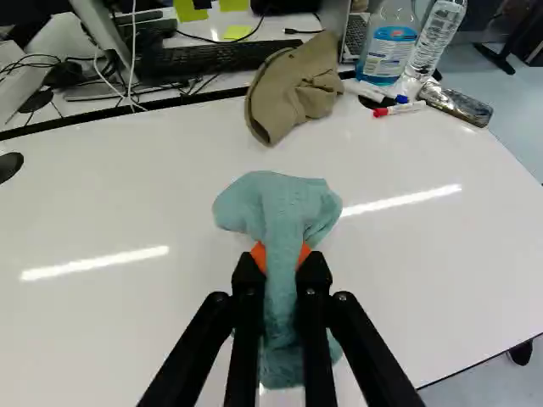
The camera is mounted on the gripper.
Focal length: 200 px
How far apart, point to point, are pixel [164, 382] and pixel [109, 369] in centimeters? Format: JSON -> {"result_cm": 24.8}
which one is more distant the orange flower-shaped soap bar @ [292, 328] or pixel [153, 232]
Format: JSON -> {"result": null}
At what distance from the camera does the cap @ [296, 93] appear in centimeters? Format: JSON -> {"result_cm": 42.8}
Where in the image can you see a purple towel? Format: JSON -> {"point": null}
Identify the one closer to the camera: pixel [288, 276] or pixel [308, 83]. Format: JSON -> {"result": "pixel [288, 276]"}
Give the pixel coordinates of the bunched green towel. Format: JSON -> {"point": [277, 208]}
